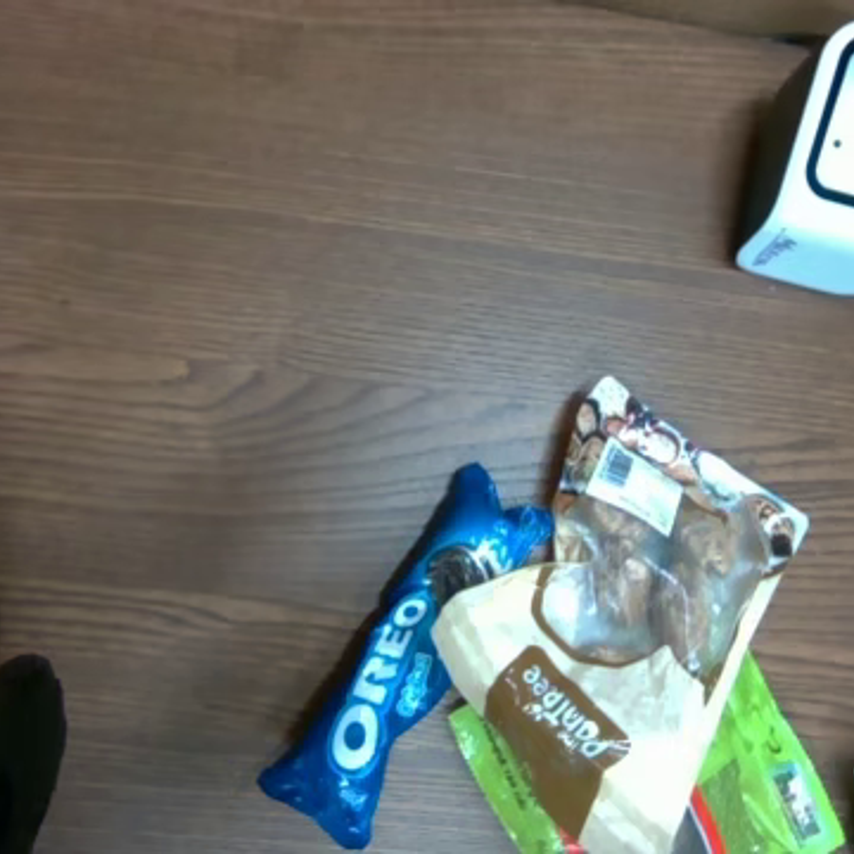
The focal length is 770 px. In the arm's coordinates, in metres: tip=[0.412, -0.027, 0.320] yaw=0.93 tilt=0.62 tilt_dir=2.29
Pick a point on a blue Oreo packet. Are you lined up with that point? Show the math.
Blue Oreo packet: pixel (485, 537)
Spot straight below the gripper: (364, 583)
Error right in the picture ~ 0.059 m
Error up in the picture ~ 0.025 m
Picture right, in the arm's axes = (cos(yaw), sin(yaw)) = (cos(0.93), sin(0.93)) = (0.598, 0.802)
Picture up, in the arm's axes = (-sin(yaw), cos(yaw)) = (-0.802, 0.598)
Move = error right * picture right + error up * picture up = 0.059 * (0.598, 0.802) + 0.025 * (-0.802, 0.598) = (0.015, 0.062) m
Target = tip + move = (0.412, -0.027) + (0.015, 0.062) = (0.427, 0.035) m
Distance to move = sqrt(0.015**2 + 0.062**2) = 0.064 m
Lined up (within 0.02 m)? 0.064 >= 0.02, so no
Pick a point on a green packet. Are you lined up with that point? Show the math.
Green packet: pixel (757, 810)
Spot straight below the gripper: (364, 583)
Error right in the picture ~ 0.208 m
Error up in the picture ~ -0.117 m
Picture right, in the arm's axes = (cos(yaw), sin(yaw)) = (cos(0.93), sin(0.93)) = (0.598, 0.802)
Picture up, in the arm's axes = (-sin(yaw), cos(yaw)) = (-0.802, 0.598)
Move = error right * picture right + error up * picture up = 0.208 * (0.598, 0.802) + (-0.117) * (-0.802, 0.598) = (0.218, 0.097) m
Target = tip + move = (0.412, -0.027) + (0.218, 0.097) = (0.630, 0.070) m
Distance to move = sqrt(0.218**2 + 0.097**2) = 0.239 m
Lined up (within 0.02 m)? 0.239 >= 0.02, so no
